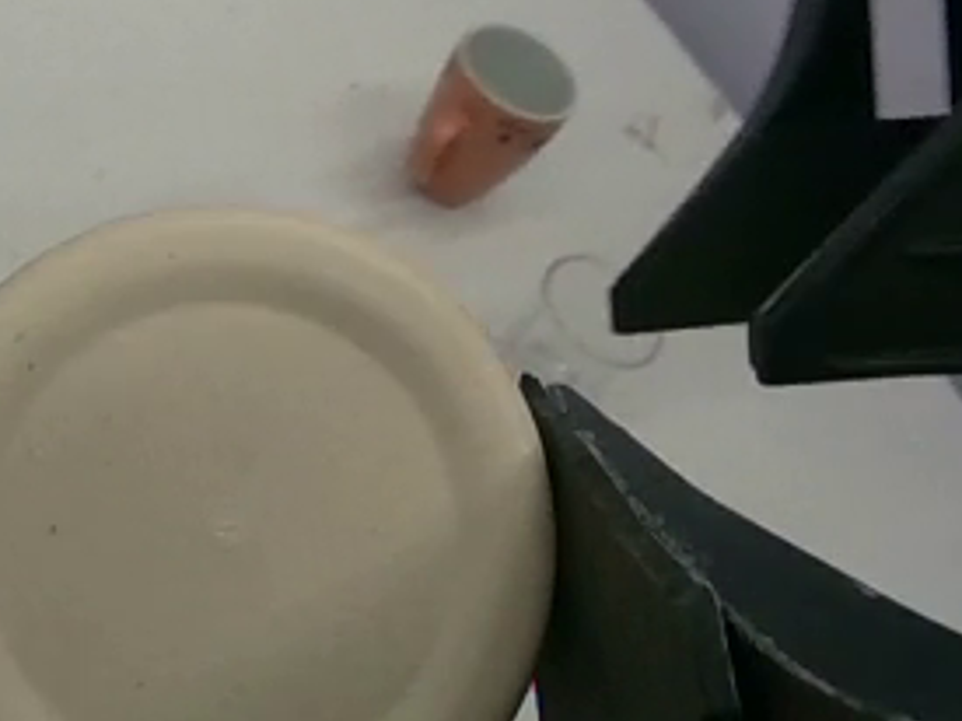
Q: Is the breadth of the salmon-pink mug smaller than 2.9 cm? Answer yes or no.
A: No
Q: how big is the salmon-pink mug lengthwise
In centimetres, please.
A: Measured end to end, the salmon-pink mug is approximately 10.2 cm.
